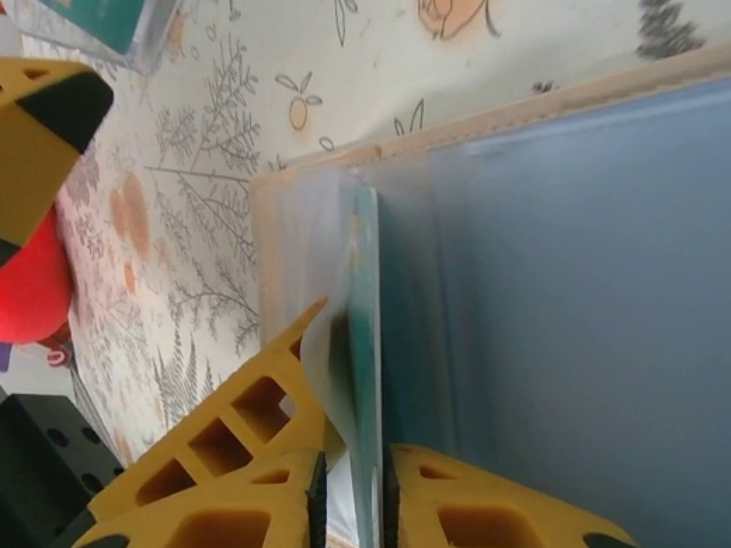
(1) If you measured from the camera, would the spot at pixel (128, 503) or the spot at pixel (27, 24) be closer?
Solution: spot at pixel (128, 503)
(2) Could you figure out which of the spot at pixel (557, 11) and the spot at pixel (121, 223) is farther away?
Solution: spot at pixel (121, 223)
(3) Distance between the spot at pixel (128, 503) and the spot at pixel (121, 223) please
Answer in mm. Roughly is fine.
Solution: 252
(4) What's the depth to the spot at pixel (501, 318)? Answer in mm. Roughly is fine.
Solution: 96
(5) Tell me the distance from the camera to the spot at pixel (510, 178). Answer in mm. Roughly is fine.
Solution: 89
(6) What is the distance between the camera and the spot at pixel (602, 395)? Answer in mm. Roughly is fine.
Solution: 83
